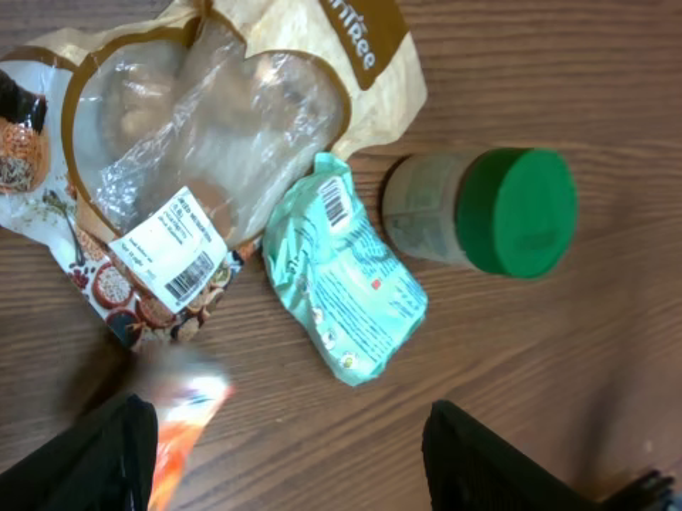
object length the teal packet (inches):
4.4
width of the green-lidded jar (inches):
2.4
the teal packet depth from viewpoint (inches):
10.0
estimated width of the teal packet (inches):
2.7
